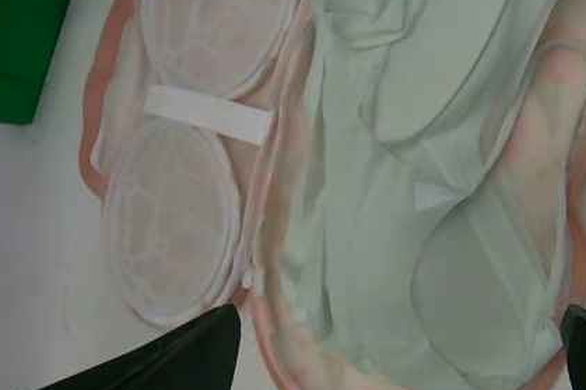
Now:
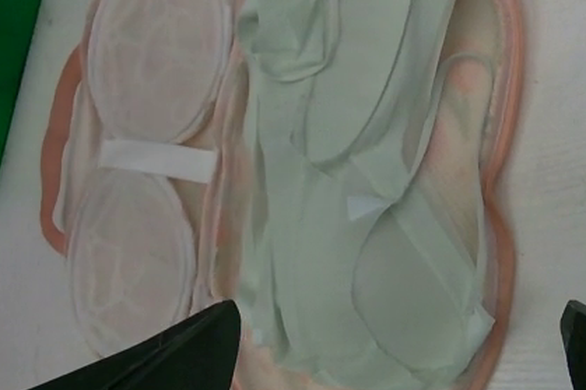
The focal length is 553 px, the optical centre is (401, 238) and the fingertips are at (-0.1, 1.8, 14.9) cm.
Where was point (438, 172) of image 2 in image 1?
[517, 169]
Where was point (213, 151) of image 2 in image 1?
[268, 112]
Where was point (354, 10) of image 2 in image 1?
out of view
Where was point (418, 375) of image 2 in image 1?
[469, 380]
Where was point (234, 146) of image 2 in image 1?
[292, 109]
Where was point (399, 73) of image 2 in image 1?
[489, 56]
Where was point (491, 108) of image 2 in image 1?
out of view
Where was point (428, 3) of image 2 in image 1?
out of view
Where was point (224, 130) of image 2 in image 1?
[283, 91]
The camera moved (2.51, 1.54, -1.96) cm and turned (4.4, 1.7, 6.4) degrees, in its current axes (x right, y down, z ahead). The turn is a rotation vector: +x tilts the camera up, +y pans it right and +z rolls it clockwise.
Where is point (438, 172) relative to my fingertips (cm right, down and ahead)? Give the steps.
Same point in image 1: (517, 169)
Lens distortion: small
Corrected for the turn = (517, 169) rotated by (-4.4, -1.7, -6.4) degrees = (493, 201)
Disparity in x = 493 - 438 = 55 px
Pixels from centre = 493 - 401 = 92 px
Depth = (focal length * move right - pixels from centre * move ahead) / disparity = (553 * 2.51 - 92 * (-1.96)) / 55 = (1388.03 - (-180.32)) / 55 = 1568.35 / 55 = 28.5 cm
Right of the camera = (x - centre x) * depth / focal length = (438 - 401) * 28.5 / 553 = 1.9 cm
Down from the camera = (y - centre y) * depth / focal length = (172 - 238) * 28.5 / 553 = -3.4 cm
From the fingertips = (right, down, depth) - fingertips = (1.9, -3.4, 28.5) - (-0.1, 1.8, 14.9) = (2.0, -5.2, 13.6) cm
If I closed now, would that point be between the fingertips? no
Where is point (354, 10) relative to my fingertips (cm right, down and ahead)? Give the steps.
Same point in image 1: out of view, so can't triangulate
Depth by eye ≈ 28.5 cm
Right of the camera = (x - centre x) * depth / focal length = (354 - 401) * 28.5 / 553 = -2.4 cm
Down from the camera = (y - centre y) * depth / focal length = (10 - 238) * 28.5 / 553 = -11.8 cm
From the fingertips = (right, down, depth) - fingertips = (-2.4, -11.8, 28.5) - (-0.1, 1.8, 14.9) = (-2.3, -13.6, 13.6) cm
If I closed now, would that point be between the fingertips? no
